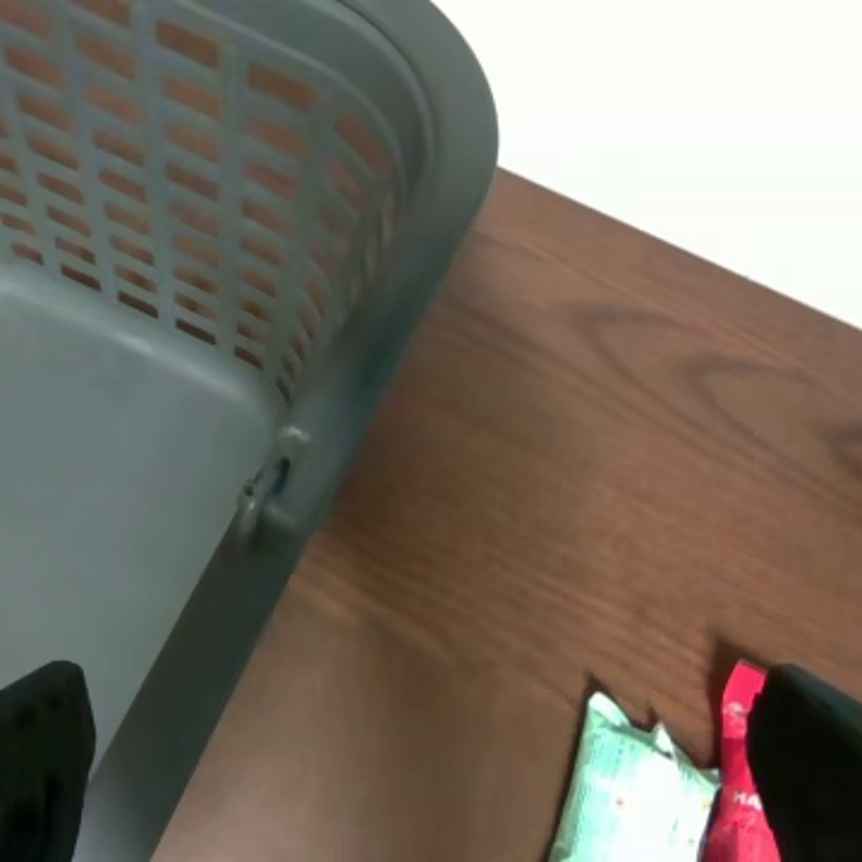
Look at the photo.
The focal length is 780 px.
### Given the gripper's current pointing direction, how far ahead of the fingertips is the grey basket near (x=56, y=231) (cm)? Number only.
35.1

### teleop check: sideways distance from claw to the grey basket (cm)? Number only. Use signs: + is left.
19.3

